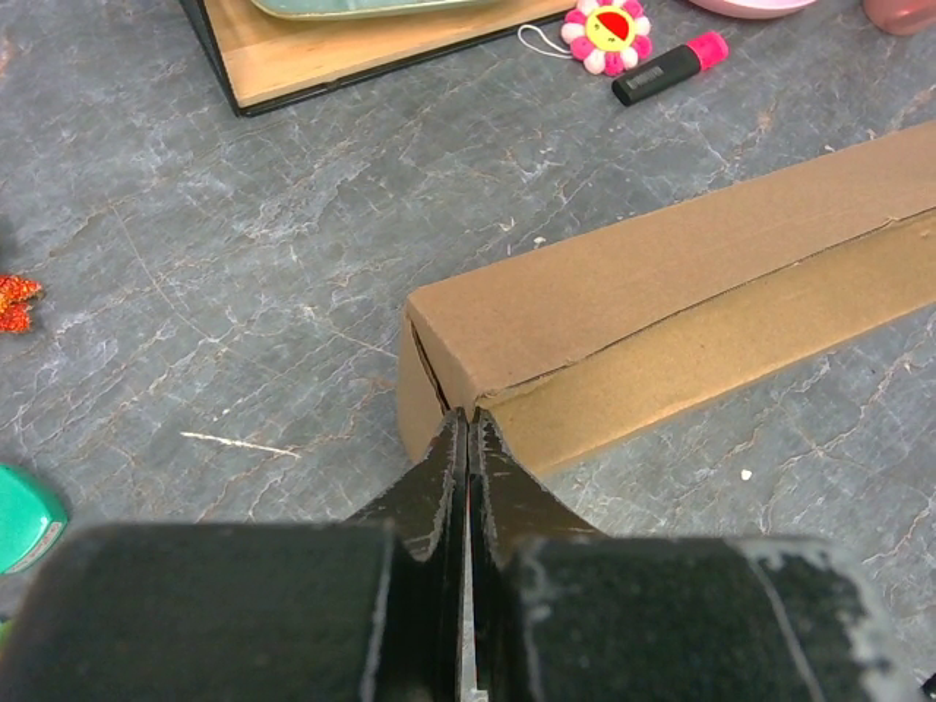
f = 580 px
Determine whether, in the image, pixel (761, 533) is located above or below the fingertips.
Below.
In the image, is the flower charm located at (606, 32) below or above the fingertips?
Above.
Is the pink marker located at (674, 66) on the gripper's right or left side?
Right.
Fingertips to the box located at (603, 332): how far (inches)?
2 in.
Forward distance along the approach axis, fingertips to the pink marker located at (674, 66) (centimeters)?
38 cm.
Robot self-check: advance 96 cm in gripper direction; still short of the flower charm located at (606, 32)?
No.
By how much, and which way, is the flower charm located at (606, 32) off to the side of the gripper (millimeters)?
Right: 104 mm.
